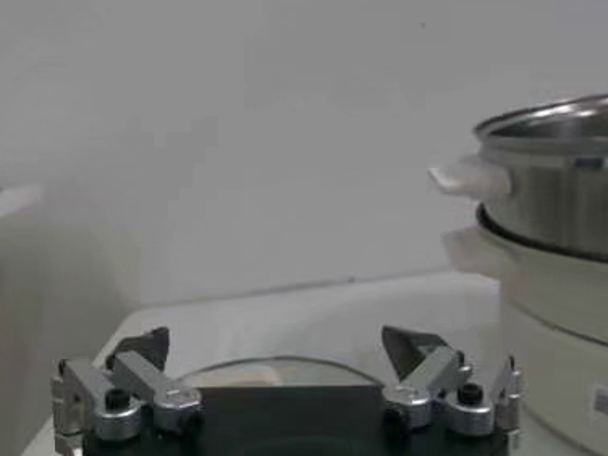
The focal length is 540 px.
depth order the surface at <500, 154> vs the surface at <437, 34> - farther = the surface at <437, 34>
the surface at <291, 298>/the surface at <510, 180> farther from lens = the surface at <291, 298>
the surface at <20, 84>–the surface at <471, 120> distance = 613 mm
